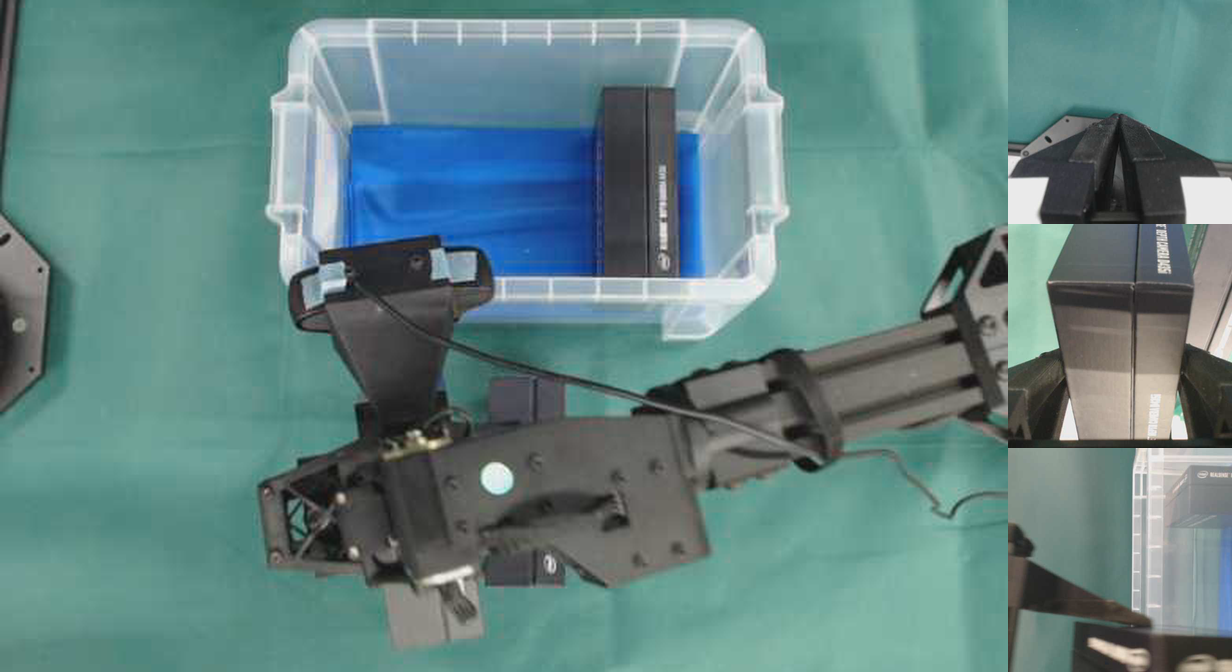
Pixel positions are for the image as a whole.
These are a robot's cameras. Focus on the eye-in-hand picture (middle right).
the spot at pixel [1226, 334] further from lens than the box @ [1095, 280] yes
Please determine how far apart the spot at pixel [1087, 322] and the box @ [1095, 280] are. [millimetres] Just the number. 16
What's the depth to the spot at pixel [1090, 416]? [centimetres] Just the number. 14
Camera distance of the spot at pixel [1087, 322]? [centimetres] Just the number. 10
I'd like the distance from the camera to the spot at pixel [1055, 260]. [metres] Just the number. 0.35
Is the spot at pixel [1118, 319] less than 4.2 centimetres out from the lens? no
